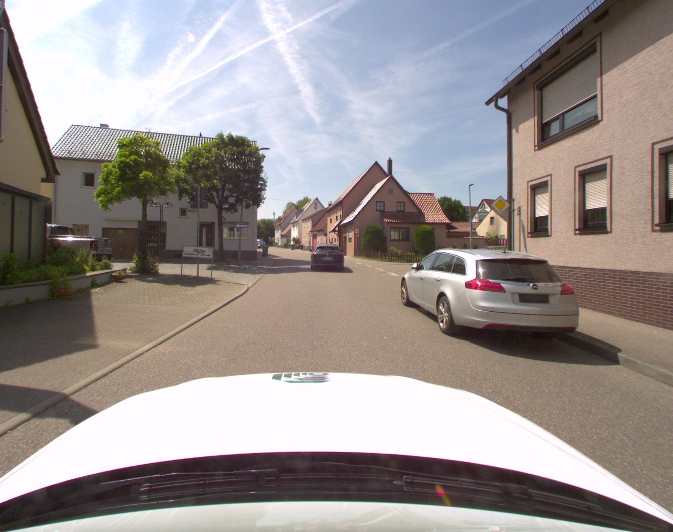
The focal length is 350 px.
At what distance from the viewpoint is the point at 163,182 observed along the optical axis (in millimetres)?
13280

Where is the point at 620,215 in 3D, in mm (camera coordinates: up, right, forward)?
(1027, 5581, 7615)

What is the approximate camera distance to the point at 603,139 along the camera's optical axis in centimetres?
793

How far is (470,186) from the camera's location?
28441 millimetres

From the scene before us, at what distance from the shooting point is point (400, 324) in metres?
6.94

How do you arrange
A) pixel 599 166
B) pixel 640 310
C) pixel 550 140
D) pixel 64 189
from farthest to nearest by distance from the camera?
pixel 64 189 > pixel 550 140 > pixel 599 166 > pixel 640 310

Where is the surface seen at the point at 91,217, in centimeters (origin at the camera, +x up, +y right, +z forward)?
(310, -1628, 2106)

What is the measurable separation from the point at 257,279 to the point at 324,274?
337 cm

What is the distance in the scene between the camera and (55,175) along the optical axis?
1109cm

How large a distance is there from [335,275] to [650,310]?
10988 millimetres

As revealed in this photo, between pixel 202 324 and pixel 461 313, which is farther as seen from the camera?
pixel 202 324

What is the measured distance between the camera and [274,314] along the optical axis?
7.64m

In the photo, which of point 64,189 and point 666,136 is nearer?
point 666,136

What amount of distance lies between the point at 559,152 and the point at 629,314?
408cm

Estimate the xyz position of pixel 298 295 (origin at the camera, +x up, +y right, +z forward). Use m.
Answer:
(-0.85, -1.20, 10.47)

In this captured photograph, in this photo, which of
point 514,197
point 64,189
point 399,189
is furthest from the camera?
point 399,189

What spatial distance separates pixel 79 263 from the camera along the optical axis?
376 inches

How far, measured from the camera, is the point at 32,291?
6846mm

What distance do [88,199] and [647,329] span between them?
86.8ft

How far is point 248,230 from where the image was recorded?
25222 millimetres

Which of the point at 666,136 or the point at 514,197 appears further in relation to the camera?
the point at 514,197

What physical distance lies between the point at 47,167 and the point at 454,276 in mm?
13172

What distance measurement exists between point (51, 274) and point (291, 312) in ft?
19.7
